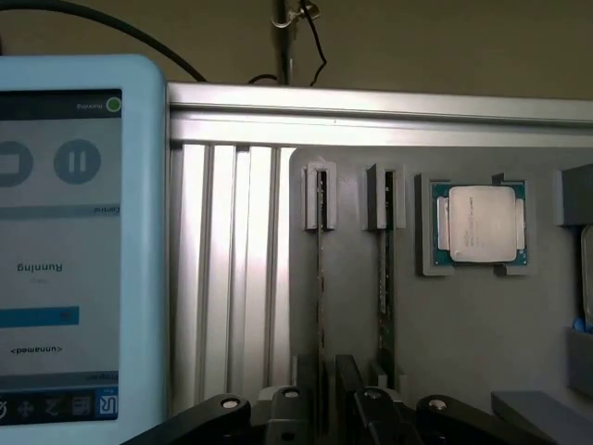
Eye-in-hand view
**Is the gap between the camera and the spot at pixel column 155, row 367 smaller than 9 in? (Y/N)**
Y

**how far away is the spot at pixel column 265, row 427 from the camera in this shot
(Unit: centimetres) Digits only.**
9.5

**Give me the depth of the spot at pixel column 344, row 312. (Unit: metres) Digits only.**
0.209

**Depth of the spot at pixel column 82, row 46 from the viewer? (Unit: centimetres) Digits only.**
104.5

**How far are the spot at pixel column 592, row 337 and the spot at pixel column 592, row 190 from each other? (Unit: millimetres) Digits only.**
79

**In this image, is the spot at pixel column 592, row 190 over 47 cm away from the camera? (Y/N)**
N

